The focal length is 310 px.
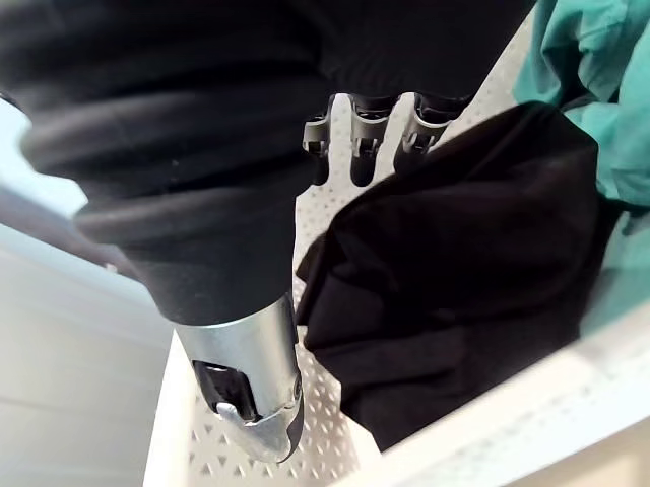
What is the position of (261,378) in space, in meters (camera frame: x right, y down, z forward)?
(-0.014, 0.031, 0.076)

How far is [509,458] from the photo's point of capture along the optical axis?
0.470 feet

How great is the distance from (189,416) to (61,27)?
16.2 centimetres

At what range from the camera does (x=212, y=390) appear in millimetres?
76

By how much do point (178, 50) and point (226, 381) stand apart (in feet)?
0.22

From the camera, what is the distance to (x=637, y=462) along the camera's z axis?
0.14 m

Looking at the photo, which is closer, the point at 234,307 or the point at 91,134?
the point at 91,134

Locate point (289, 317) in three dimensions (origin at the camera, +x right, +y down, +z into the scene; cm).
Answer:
(-0.7, 1.5, 7.6)

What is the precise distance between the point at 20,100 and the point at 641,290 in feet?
0.72

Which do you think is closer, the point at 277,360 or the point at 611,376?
the point at 277,360

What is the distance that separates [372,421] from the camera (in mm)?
202

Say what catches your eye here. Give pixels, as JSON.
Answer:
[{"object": "black garment", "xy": [457, 264]}]

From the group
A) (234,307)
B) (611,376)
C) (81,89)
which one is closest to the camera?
(81,89)

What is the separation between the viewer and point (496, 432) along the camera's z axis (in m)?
0.14

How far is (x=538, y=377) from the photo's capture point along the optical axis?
0.459ft

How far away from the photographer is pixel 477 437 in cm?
14.5

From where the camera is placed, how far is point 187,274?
57 millimetres

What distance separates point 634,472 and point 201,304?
205 mm
